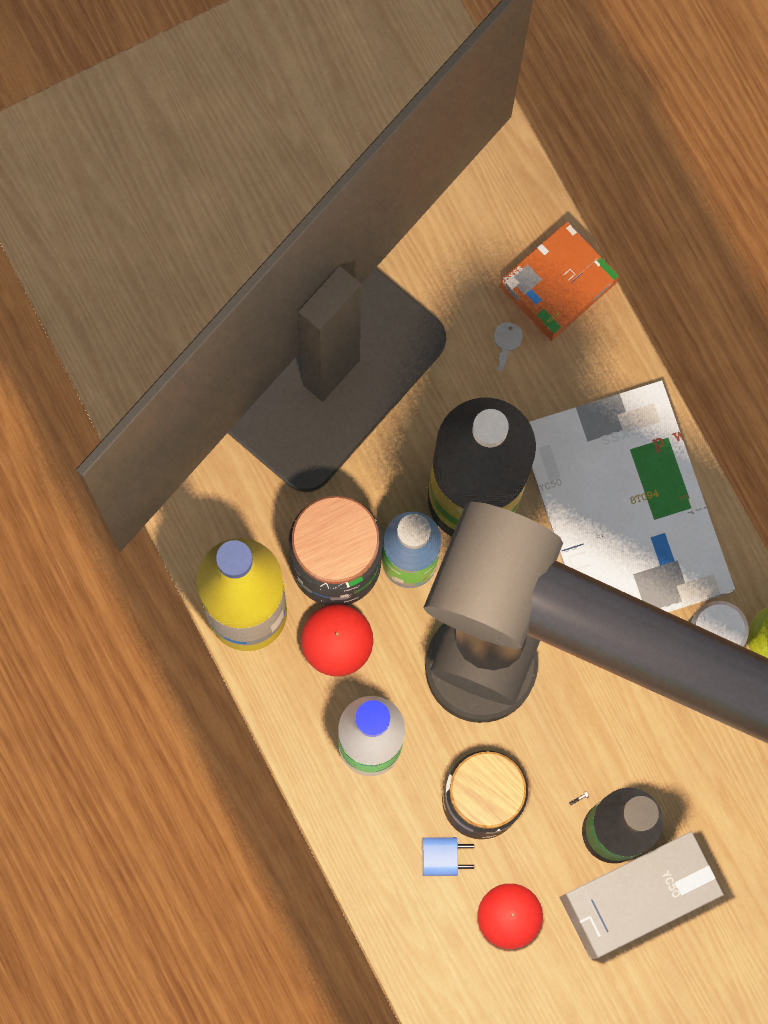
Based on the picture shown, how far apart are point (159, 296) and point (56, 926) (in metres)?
0.910

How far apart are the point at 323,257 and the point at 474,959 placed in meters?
0.689

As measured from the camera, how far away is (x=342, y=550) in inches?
91.94

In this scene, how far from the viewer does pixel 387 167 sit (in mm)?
2121

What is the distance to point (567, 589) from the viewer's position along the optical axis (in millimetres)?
1944

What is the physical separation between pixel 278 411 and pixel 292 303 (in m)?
0.308

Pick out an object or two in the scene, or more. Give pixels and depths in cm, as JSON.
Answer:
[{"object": "key", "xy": [507, 340], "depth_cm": 250.7}, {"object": "jar", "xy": [335, 550], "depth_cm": 233.5}]

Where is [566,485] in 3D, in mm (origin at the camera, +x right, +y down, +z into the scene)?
(176, -26, 2469)

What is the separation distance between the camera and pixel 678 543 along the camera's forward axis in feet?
8.069

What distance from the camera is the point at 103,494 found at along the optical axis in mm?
2100

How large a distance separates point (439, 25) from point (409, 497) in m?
0.484

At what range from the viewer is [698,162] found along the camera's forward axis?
325.4 centimetres

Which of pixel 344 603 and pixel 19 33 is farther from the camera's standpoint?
pixel 19 33

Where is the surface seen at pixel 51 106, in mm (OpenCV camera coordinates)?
(-331, -403, 2549)

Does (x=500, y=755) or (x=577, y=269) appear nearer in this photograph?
(x=500, y=755)

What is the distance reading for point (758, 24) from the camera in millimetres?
3290

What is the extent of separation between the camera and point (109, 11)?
328.1 cm

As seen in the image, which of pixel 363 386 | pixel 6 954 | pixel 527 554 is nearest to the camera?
pixel 527 554
